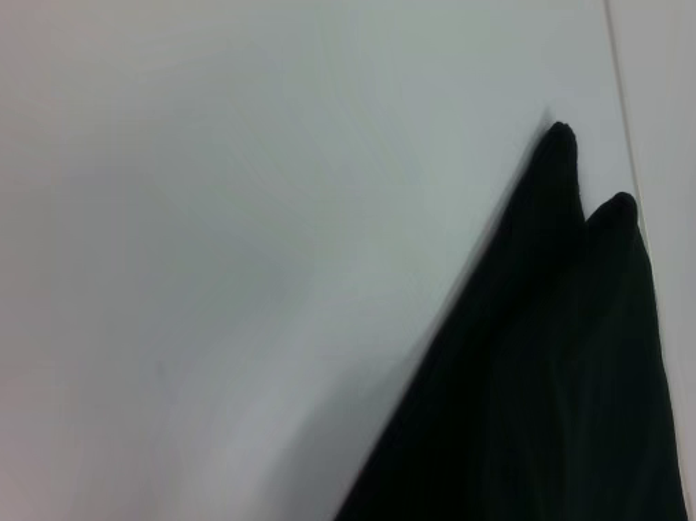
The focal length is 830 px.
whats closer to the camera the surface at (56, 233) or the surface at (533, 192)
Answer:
It's the surface at (56, 233).
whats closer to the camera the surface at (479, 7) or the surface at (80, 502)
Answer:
It's the surface at (80, 502).
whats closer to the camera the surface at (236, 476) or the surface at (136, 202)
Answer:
It's the surface at (136, 202).
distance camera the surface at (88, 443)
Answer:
Somewhere near 151 millimetres.
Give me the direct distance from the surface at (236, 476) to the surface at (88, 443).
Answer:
I get 41 millimetres.
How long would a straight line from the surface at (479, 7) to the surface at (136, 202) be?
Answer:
Roughly 143 millimetres.
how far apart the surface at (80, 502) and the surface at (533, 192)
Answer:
approx 192 millimetres
